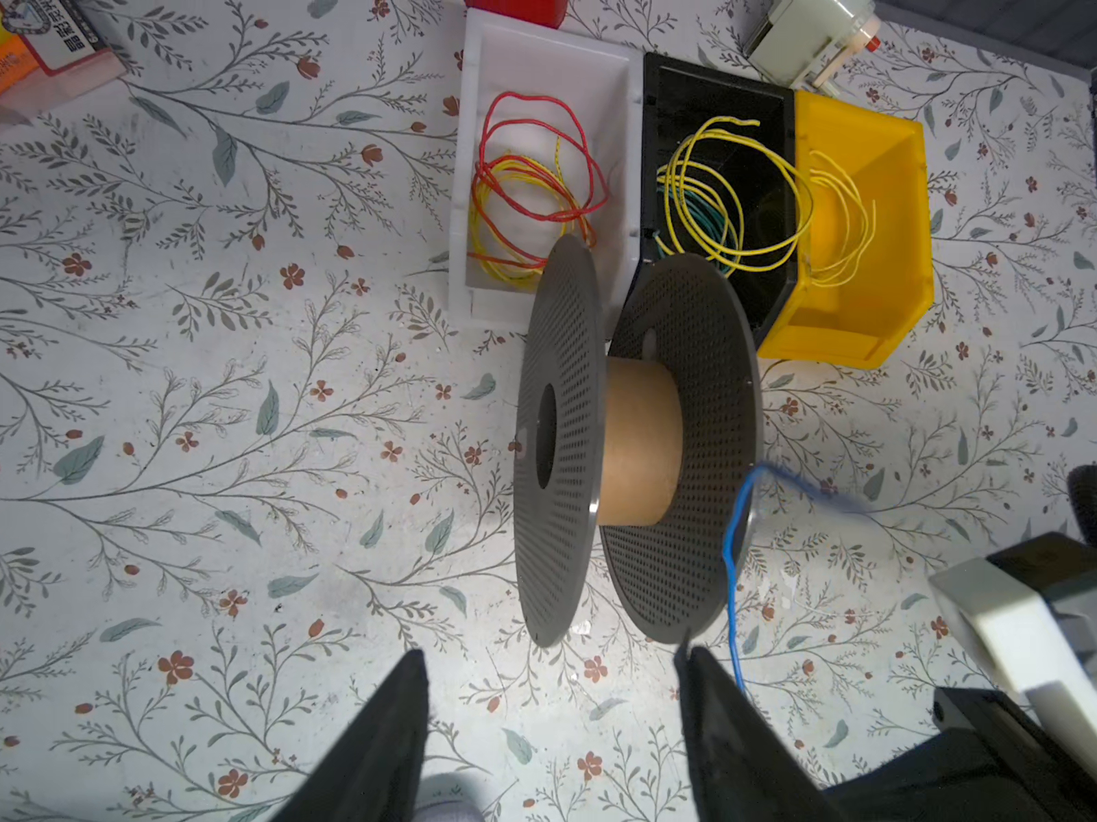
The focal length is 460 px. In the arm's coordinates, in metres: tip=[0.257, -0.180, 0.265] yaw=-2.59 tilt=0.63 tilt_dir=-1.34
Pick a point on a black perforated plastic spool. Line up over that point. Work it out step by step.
Black perforated plastic spool: pixel (665, 560)
Going straight down, the gripper lands at: (471, 533)
Gap right in the picture ≈ 0.087 m
Gap up in the picture ≈ 0.000 m
Picture right, in the arm's axes = (cos(yaw), sin(yaw)) = (cos(-2.59), sin(-2.59)) = (-0.852, -0.524)
Picture up, in the arm's axes = (-sin(yaw), cos(yaw)) = (0.524, -0.852)
Move = gap right * picture right + gap up * picture up = 0.087 * (-0.852, -0.524) + 0.000 * (0.524, -0.852) = (-0.074, -0.046) m
Goal = tip + move = (0.257, -0.180) + (-0.074, -0.046) = (0.183, -0.226) m
Length of the move = sqrt((-0.074)^2 + (-0.046)^2) = 0.087 m
Lined up already (within 0.02 m)? 0.087 >= 0.02, so no
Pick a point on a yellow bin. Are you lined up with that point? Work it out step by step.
Yellow bin: pixel (811, 329)
Going straight down, the gripper lands at: (471, 533)
Gap right in the picture ≈ 0.263 m
Gap up in the picture ≈ 0.146 m
Picture right, in the arm's axes = (cos(yaw), sin(yaw)) = (cos(-2.59), sin(-2.59)) = (-0.852, -0.524)
Picture up, in the arm's axes = (-sin(yaw), cos(yaw)) = (0.524, -0.852)
Move = gap right * picture right + gap up * picture up = 0.263 * (-0.852, -0.524) + 0.146 * (0.524, -0.852) = (-0.148, -0.262) m
Goal = tip + move = (0.257, -0.180) + (-0.148, -0.262) = (0.109, -0.442) m
Length of the move = sqrt((-0.148)^2 + (-0.262)^2) = 0.301 m
Lined up (within 0.02 m)? 0.301 >= 0.02, so no
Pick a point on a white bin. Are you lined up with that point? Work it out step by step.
White bin: pixel (523, 58)
Going straight down, the gripper lands at: (471, 533)
Gap right in the picture ≈ 0.027 m
Gap up in the picture ≈ 0.301 m
Picture right, in the arm's axes = (cos(yaw), sin(yaw)) = (cos(-2.59), sin(-2.59)) = (-0.852, -0.524)
Picture up, in the arm's axes = (-sin(yaw), cos(yaw)) = (0.524, -0.852)
Move = gap right * picture right + gap up * picture up = 0.027 * (-0.852, -0.524) + 0.301 * (0.524, -0.852) = (0.135, -0.271) m
Goal = tip + move = (0.257, -0.180) + (0.135, -0.271) = (0.392, -0.451) m
Length of the move = sqrt(0.135^2 + (-0.271)^2) = 0.303 m
Lined up (within 0.02 m)? 0.303 >= 0.02, so no
